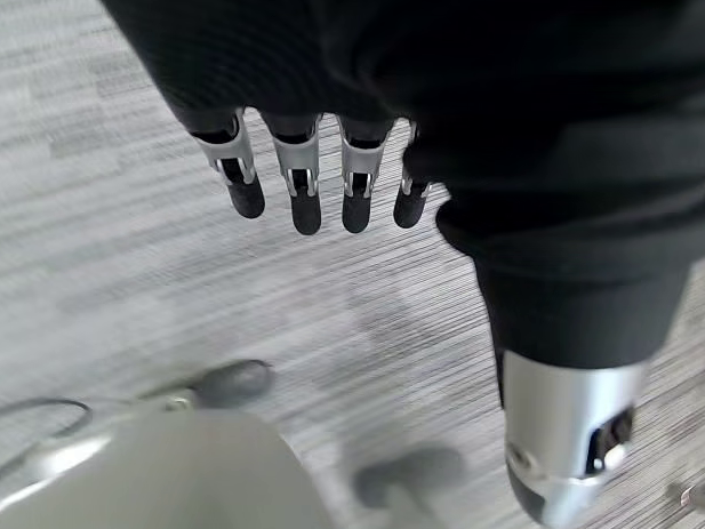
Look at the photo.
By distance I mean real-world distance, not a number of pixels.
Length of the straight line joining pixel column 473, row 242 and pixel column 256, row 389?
I get 0.518 m.
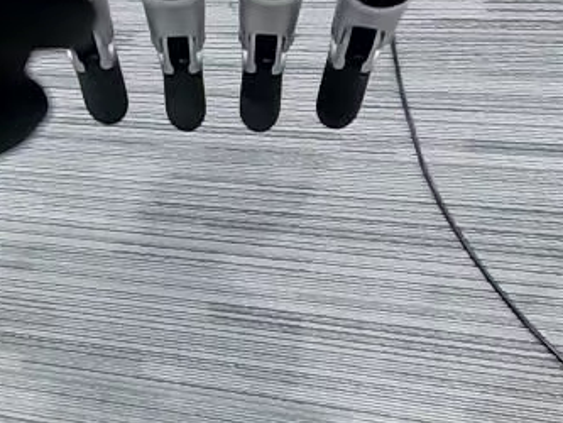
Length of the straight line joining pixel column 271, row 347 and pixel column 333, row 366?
I get 0.067 m.
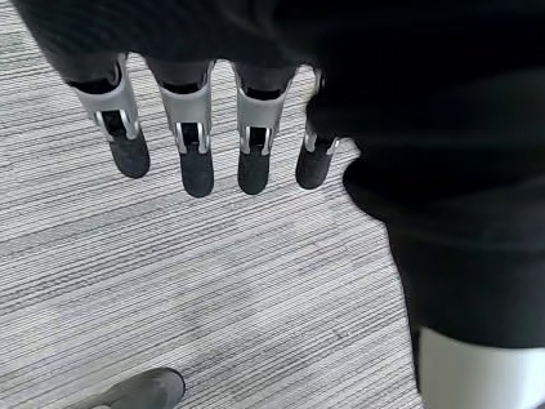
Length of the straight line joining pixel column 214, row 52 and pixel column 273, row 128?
I get 0.089 m.
